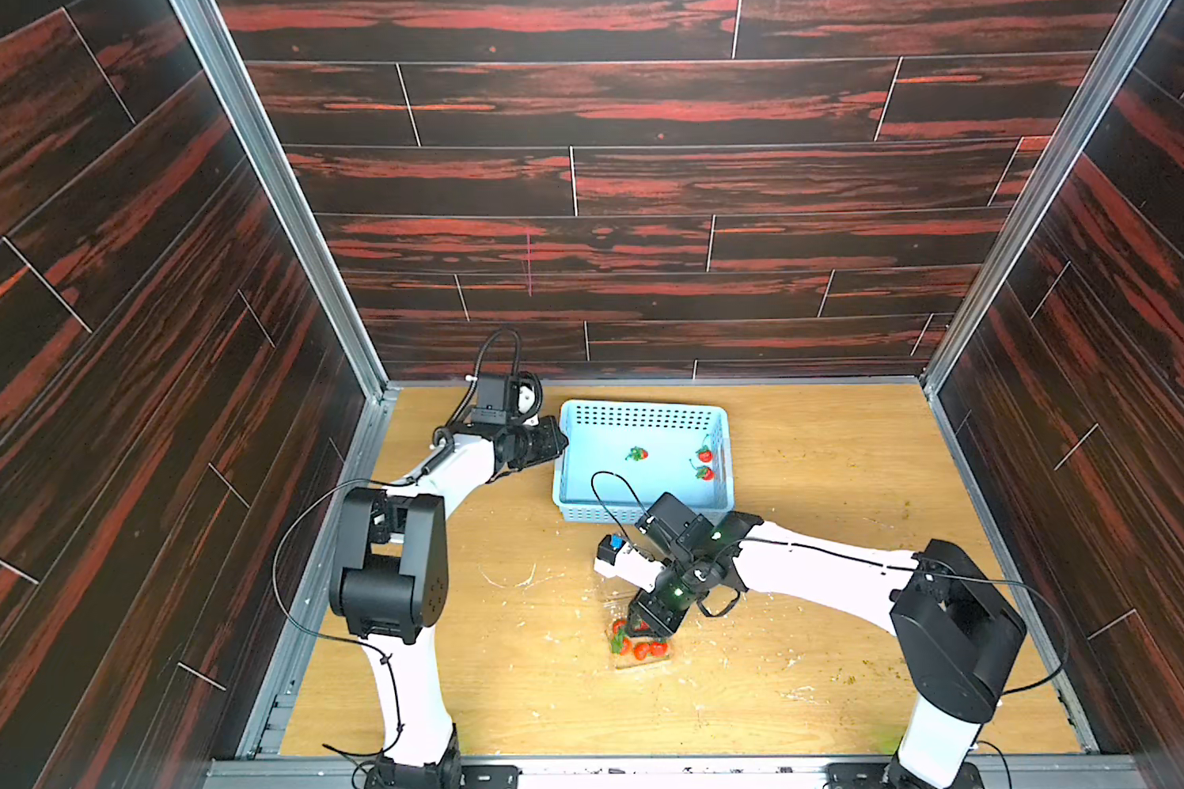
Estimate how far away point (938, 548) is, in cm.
50.5
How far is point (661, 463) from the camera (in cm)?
104.9
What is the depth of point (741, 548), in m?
0.618
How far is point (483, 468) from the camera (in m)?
0.709
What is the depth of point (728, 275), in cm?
103.6
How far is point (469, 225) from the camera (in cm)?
97.2
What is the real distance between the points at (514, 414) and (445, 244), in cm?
36.6
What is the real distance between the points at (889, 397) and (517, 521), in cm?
80.1
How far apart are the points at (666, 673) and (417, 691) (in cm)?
39.1
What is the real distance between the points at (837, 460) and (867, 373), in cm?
27.1
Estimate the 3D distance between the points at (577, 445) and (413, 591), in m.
0.572
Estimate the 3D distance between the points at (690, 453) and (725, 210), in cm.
42.4
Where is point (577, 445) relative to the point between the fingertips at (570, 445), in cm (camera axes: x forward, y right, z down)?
8.1, 0.5, 0.1
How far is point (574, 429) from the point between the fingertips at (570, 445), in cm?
9.1
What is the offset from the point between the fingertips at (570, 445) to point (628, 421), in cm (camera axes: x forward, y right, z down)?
7.3, 10.1, -4.3
